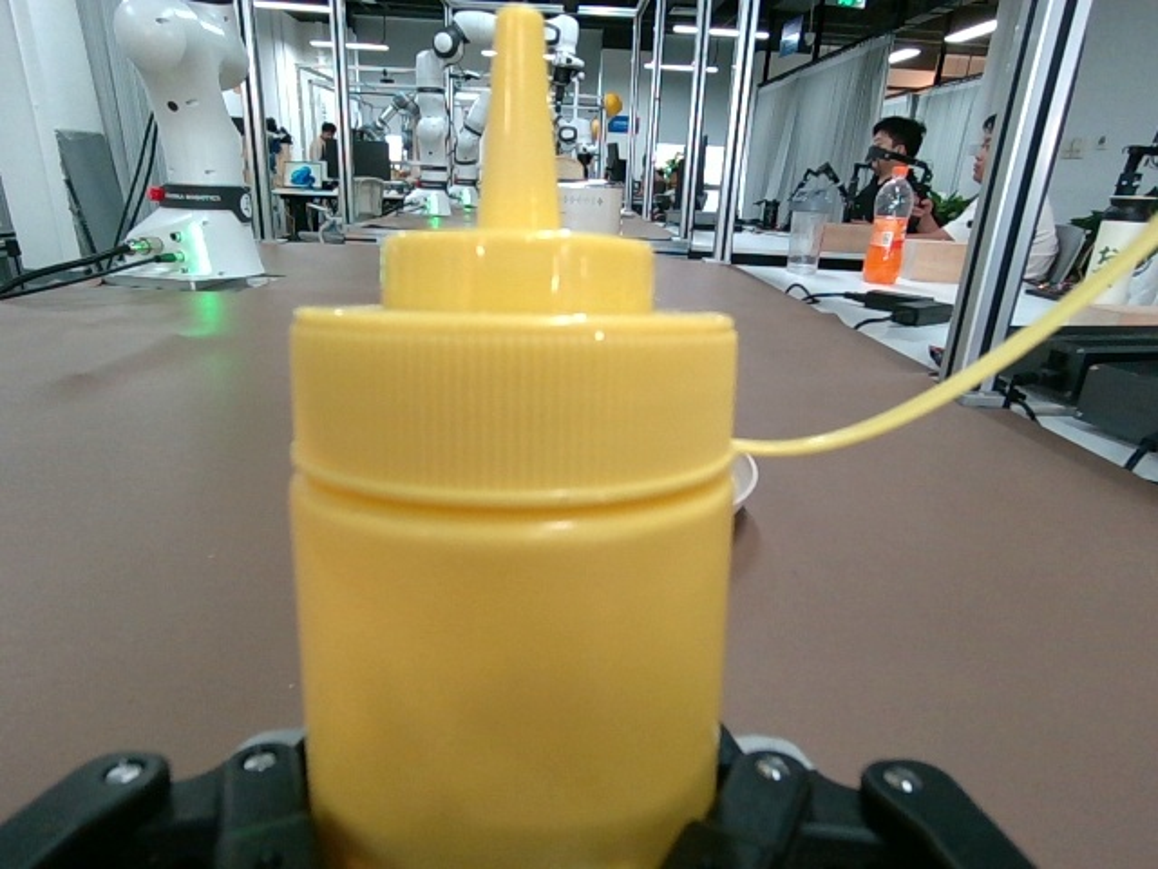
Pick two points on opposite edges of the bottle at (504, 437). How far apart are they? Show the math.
Real size ≈ 5.7 cm
Endpoints: (295, 437), (730, 437)
Size in the image = 730 − 295 = 435 px
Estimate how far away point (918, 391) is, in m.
0.696
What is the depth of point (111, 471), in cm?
43.2
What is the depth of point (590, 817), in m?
0.090
